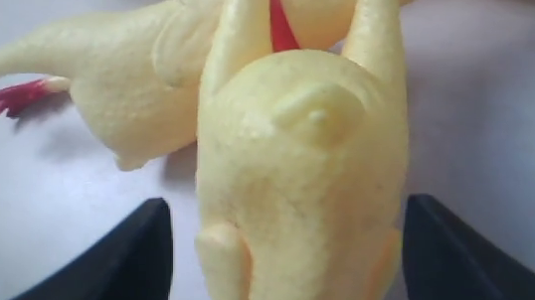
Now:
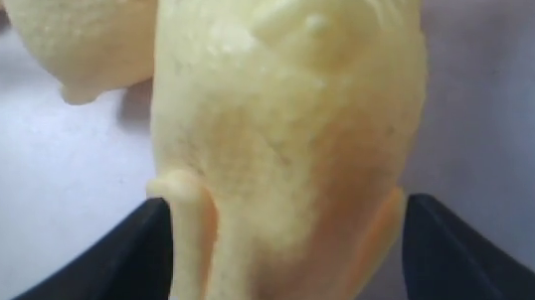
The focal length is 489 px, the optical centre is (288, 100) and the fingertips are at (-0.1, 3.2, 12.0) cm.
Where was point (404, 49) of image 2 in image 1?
[385, 125]
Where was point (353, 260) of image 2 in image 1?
[362, 292]
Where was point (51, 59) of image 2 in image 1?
[110, 137]
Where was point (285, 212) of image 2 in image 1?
[304, 254]
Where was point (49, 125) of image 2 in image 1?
[104, 189]
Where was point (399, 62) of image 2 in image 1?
[382, 135]
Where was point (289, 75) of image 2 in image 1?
[300, 152]
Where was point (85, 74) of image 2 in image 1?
[137, 147]
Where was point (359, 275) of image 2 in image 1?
out of view
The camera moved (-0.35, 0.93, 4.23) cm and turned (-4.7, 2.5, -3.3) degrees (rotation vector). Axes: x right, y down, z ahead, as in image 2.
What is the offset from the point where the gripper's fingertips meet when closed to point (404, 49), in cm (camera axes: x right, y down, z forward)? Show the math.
In image 1: (385, 125)
Lens distortion: small
With the camera's turn undone = (385, 125) rotated by (4.7, -2.5, 3.3) degrees = (362, 90)
Parallax in x = 362 − 404 = -42 px
Pixels from centre = 362 − 288 = 74 px
Depth = (focal length × move right − pixels from centre × move ahead) ÷ parallax = (489 × (-0.35) − 74 × 4.23) ÷ (-42) = (-171.15 − 313.02) ÷ (-42) = -484.17 ÷ (-42) = 11.5 cm
Right of the camera = (x − centre x) × depth ÷ focal length = (404 − 288) × 11.5 ÷ 489 = 2.7 cm
Down from the camera = (y − centre y) × depth ÷ focal length = (49 − 100) × 11.5 ÷ 489 = -1.2 cm
From the fingertips = (right, down, depth) − fingertips = (2.7, -1.2, 11.5) − (-0.1, 3.2, 12.0) = (2.8, -4.4, -0.5) cm
Is that point where the fingertips would close? no
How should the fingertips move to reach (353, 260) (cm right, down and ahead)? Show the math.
In image 1: (362, 292)
Lens distortion: small
With the camera's turn undone = (362, 292) rotated by (4.7, -2.5, 3.3) degrees = (329, 249)
Parallax in x = 329 − 353 = -24 px
Pixels from centre = 329 − 288 = 41 px
Depth = (focal length × move right − pixels from centre × move ahead) ÷ parallax = (489 × (-0.35) − 41 × 4.23) ÷ (-24) = (-171.15 − 173.43) ÷ (-24) = -344.58 ÷ (-24) = 14.4 cm
Right of the camera = (x − centre x) × depth ÷ focal length = (353 − 288) × 14.4 ÷ 489 = 1.9 cm
Down from the camera = (y − centre y) × depth ÷ focal length = (260 − 100) × 14.4 ÷ 489 = 4.7 cm
From the fingertips = (right, down, depth) − fingertips = (1.9, 4.7, 14.4) − (-0.1, 3.2, 12.0) = (2.0, 1.5, 2.4) cm
Is that point where the fingertips would close? no
